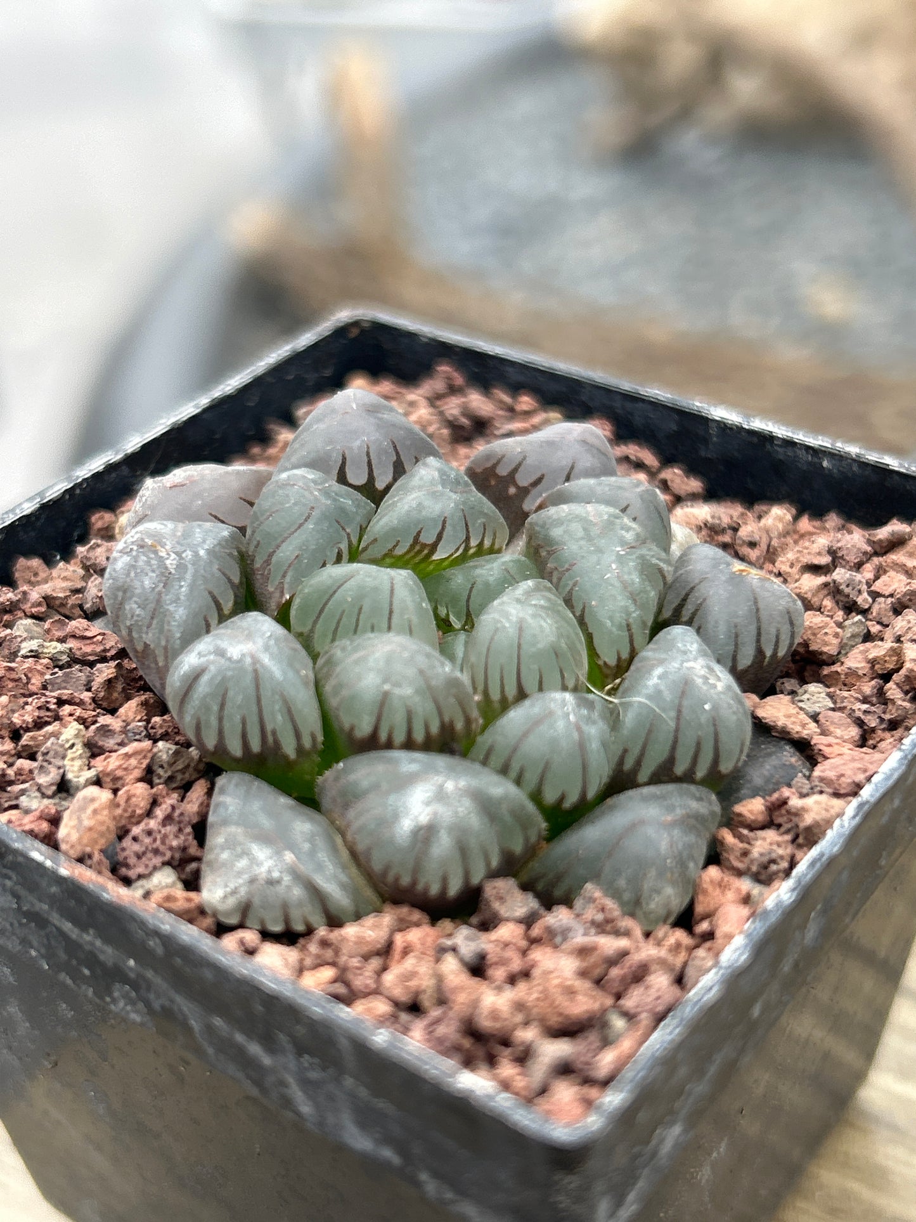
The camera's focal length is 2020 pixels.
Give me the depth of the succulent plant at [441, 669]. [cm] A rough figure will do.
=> approximately 14 cm
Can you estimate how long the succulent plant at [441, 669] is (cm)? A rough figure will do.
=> approximately 5 cm
